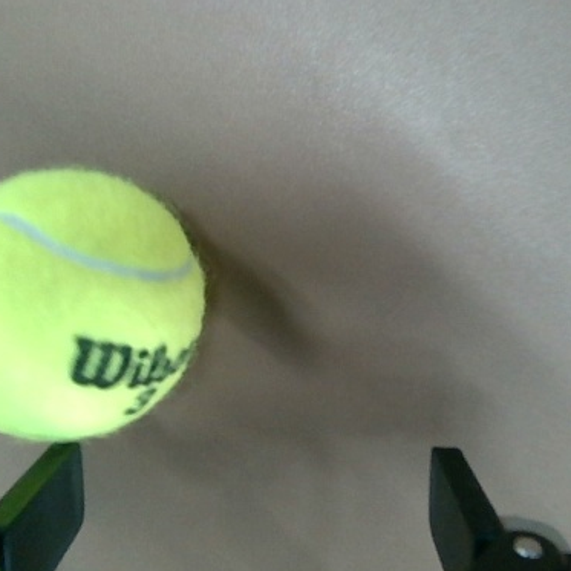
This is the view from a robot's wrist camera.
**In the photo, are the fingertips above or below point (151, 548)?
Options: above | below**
above

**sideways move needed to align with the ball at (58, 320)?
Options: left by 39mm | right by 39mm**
left by 39mm

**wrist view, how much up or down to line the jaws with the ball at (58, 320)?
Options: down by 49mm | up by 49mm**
up by 49mm

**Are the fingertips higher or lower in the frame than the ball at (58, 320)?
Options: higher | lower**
lower

